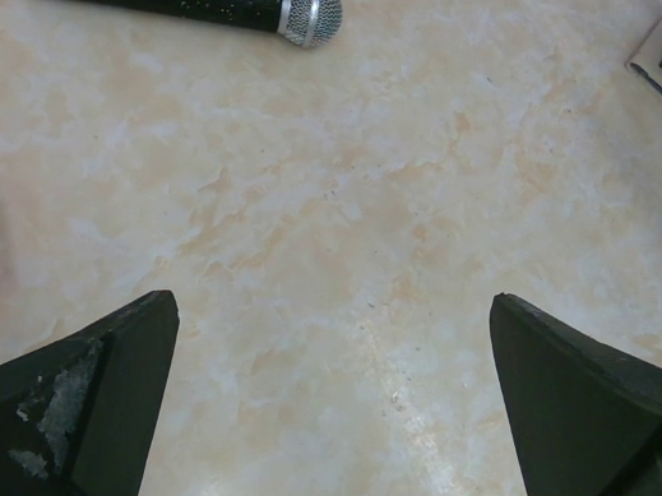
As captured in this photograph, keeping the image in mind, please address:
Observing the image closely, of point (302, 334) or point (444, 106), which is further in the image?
point (444, 106)

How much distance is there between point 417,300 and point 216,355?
5.92 inches

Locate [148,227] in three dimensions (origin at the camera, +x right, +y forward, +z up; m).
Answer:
(-0.123, 0.370, 0.014)

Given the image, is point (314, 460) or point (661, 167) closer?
point (314, 460)

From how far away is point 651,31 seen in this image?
569mm

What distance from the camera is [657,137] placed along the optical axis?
1.729ft

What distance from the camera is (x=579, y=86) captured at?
0.520 metres

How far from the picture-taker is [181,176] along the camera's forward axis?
0.387 meters

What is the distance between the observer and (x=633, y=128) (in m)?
0.522

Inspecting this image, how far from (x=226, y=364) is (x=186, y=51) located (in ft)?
0.776

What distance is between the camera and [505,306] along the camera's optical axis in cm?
13.5

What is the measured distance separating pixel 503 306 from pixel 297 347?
0.822 ft

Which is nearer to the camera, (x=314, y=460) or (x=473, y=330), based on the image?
(x=314, y=460)

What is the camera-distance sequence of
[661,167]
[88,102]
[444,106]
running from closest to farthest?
[88,102] → [444,106] → [661,167]

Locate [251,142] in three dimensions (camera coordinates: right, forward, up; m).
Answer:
(-0.059, 0.410, 0.079)

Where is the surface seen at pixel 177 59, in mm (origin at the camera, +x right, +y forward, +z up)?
(-116, 413, 143)

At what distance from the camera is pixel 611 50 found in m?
0.546

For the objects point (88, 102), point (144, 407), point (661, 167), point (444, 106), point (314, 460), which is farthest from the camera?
point (661, 167)

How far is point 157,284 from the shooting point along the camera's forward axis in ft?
1.185

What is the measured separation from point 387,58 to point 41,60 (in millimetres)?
268

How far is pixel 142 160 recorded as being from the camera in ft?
1.257

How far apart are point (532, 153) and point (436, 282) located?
0.517 ft

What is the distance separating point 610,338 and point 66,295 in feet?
1.332
